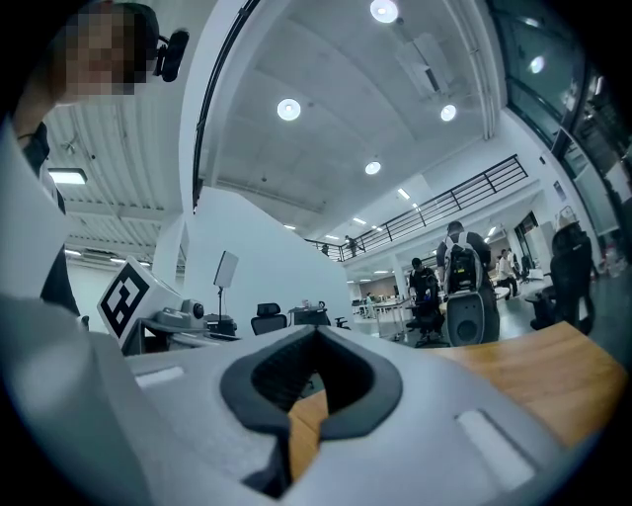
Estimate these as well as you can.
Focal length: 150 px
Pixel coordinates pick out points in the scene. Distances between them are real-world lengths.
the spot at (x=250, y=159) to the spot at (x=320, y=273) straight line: 4.75 m
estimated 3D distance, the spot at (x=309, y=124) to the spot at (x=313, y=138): 0.54 m
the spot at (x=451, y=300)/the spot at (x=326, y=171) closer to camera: the spot at (x=451, y=300)
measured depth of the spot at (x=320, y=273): 3.76 m
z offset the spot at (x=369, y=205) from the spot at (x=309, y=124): 2.60 m
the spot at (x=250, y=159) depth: 4.66 m
